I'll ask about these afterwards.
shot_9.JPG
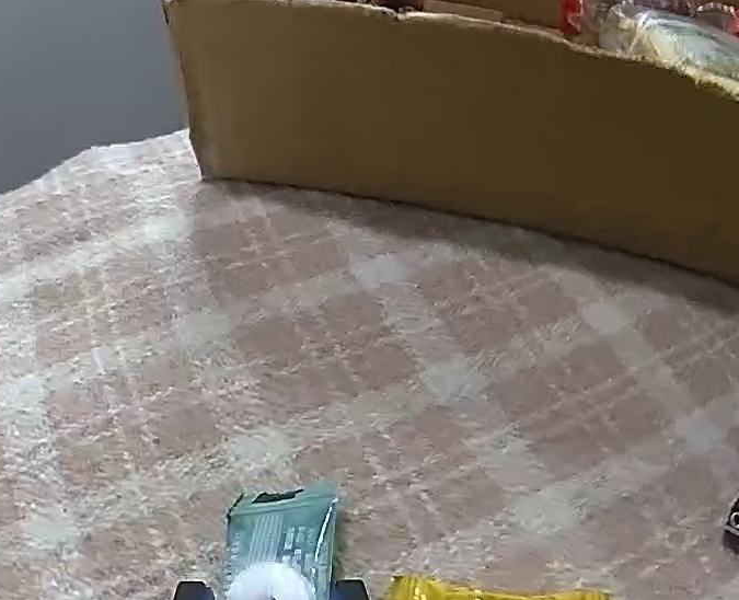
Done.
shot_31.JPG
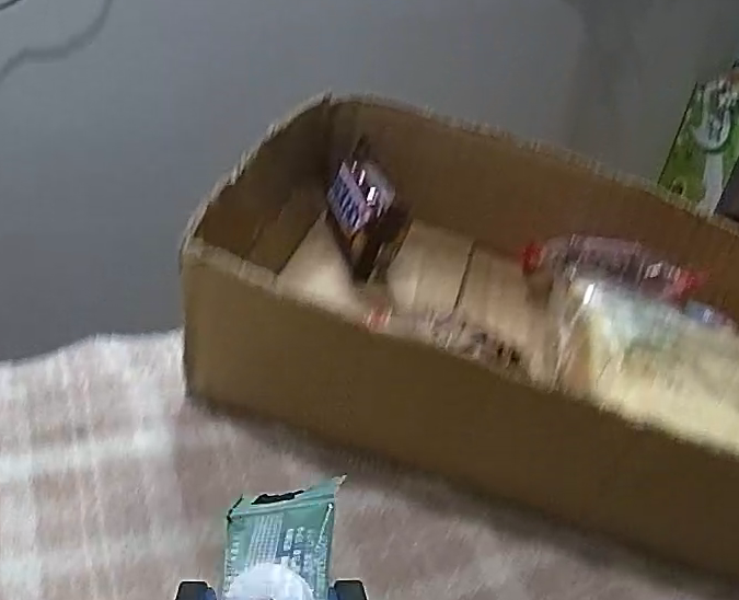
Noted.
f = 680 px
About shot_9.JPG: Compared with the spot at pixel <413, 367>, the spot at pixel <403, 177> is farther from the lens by 1.2 inches.
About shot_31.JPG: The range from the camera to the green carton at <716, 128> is 34.3 inches.
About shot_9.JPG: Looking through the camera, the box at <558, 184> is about 6.9 inches away.
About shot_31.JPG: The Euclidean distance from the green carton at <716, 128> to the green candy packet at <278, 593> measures 38.4 inches.
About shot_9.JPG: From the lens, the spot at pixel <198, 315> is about 6.5 inches away.
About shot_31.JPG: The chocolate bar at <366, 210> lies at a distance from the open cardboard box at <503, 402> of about 5.3 inches.
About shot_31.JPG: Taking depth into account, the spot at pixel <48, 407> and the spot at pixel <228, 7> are 18.6 inches apart.
